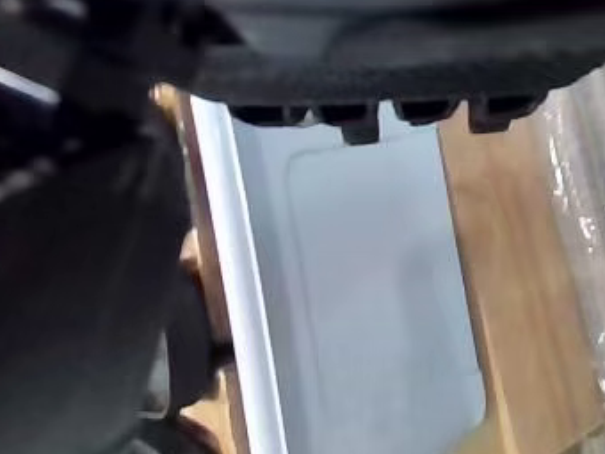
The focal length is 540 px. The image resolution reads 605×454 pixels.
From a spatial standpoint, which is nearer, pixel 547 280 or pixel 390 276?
pixel 390 276

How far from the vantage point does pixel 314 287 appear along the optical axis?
54.4cm

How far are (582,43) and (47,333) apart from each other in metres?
0.07

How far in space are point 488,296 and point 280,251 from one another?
346 millimetres

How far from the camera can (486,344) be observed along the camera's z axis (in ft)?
2.32

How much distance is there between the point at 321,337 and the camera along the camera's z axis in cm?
54.5

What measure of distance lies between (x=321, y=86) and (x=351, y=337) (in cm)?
52.0

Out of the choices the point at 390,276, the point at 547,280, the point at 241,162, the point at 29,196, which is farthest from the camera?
the point at 547,280

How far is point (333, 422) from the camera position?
21.54 inches

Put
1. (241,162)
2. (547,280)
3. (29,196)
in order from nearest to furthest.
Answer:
1. (29,196)
2. (241,162)
3. (547,280)

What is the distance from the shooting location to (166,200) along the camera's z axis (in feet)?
0.22

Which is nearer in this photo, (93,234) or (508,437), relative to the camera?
(93,234)

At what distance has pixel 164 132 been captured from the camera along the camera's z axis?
6.3 cm

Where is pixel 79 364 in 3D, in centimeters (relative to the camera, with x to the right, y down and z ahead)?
(-2.7, 1.7, 6.7)

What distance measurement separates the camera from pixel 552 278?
0.81 metres

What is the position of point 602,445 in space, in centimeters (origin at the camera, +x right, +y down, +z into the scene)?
(46.8, 34.2, 82.5)

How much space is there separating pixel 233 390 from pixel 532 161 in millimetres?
589

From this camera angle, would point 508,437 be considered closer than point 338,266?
No

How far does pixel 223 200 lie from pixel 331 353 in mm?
194

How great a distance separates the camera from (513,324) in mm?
744

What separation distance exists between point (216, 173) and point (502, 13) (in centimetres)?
44.8

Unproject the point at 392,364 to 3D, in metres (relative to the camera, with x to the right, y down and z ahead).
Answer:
(0.102, 0.156, 0.608)

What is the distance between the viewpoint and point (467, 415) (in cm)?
68.4
